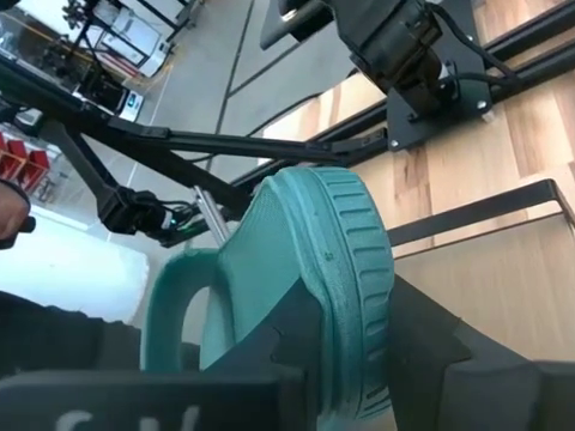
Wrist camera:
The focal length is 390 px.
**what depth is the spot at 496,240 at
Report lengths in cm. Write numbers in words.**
twenty centimetres

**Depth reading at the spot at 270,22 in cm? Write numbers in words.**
eighty-one centimetres

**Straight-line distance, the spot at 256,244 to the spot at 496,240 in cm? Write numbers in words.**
fourteen centimetres

